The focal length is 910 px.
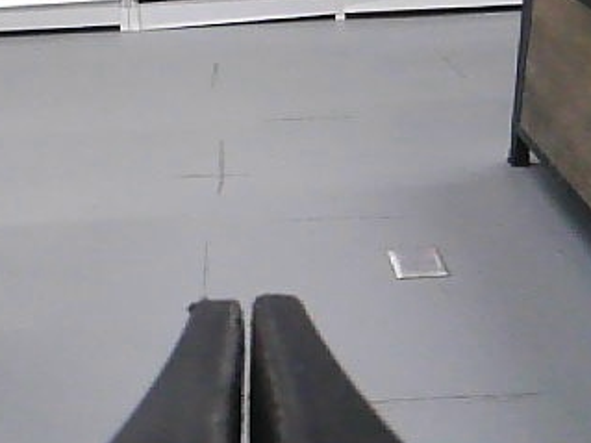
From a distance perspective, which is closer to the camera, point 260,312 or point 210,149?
point 260,312

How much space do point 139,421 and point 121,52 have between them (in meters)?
3.670

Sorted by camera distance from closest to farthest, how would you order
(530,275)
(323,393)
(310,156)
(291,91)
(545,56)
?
(323,393) → (530,275) → (545,56) → (310,156) → (291,91)

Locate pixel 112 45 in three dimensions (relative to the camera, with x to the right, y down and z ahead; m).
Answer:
(-0.765, -0.733, 3.732)

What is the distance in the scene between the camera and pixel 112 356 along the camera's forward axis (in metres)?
1.790

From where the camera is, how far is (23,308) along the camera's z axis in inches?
76.62

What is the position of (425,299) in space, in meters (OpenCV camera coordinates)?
(0.268, 0.160, 1.954)

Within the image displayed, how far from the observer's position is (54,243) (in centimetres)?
220.2

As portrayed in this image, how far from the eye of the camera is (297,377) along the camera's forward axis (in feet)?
0.315

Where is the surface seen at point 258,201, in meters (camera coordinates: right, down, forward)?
(-0.098, -0.053, 2.386)

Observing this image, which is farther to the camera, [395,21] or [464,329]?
[395,21]

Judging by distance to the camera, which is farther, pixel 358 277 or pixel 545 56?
pixel 545 56

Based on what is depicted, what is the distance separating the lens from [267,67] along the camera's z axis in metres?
3.395

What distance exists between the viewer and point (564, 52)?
2.096 metres

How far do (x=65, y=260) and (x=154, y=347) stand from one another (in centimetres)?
43.7

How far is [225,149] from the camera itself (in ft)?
8.875

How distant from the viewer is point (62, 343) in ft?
6.000

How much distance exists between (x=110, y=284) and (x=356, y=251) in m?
0.567

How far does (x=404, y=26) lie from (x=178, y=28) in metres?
0.974

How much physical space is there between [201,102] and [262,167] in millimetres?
595

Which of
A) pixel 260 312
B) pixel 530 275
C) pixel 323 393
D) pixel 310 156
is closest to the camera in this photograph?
pixel 323 393

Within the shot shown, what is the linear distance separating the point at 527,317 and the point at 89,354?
2.851 ft

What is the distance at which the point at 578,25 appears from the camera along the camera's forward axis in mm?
1991
